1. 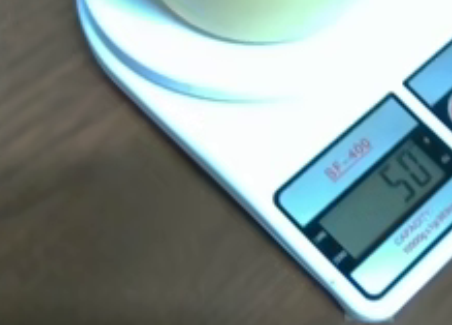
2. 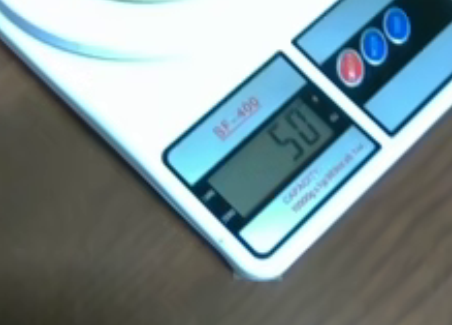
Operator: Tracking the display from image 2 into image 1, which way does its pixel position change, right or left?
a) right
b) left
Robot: a)
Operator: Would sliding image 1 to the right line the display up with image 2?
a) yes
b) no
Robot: b)
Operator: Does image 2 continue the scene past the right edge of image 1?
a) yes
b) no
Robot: a)
